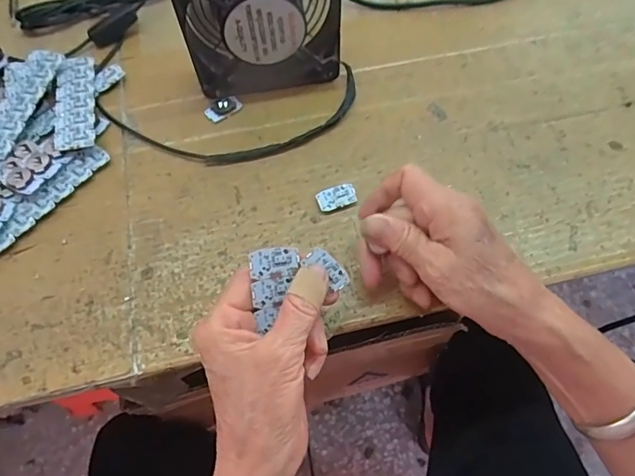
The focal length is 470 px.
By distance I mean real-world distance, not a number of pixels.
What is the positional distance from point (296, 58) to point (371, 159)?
0.345 feet

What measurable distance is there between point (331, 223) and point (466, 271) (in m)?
0.121

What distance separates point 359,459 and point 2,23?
0.929 m

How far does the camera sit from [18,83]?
1.288 ft

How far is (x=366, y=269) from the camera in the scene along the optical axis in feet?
1.012

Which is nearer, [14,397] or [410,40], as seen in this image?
[14,397]

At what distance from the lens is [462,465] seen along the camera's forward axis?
1.568ft

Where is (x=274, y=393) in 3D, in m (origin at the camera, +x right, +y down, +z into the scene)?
(-0.022, 0.080, 0.240)

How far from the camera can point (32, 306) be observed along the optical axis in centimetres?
33.0

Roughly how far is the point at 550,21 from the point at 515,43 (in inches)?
1.88

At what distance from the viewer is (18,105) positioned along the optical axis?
0.383 metres

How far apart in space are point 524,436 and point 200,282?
13.88 inches

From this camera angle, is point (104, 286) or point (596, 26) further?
point (596, 26)

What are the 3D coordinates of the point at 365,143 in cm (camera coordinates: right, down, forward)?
(3.9, -7.7, 38.3)

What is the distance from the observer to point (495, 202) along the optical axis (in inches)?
14.19

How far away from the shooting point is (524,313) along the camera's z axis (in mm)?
257

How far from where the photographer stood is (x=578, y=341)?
0.261m

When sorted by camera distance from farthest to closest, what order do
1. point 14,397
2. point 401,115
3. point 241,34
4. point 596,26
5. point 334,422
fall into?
1. point 334,422
2. point 596,26
3. point 401,115
4. point 241,34
5. point 14,397

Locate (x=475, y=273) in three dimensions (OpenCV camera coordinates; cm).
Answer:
(8.9, 2.0, 26.1)

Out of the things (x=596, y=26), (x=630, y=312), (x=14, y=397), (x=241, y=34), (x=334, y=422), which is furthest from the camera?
(x=630, y=312)

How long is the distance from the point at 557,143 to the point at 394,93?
0.141m

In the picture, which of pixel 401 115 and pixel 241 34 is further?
pixel 401 115

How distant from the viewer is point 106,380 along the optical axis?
31.0 cm
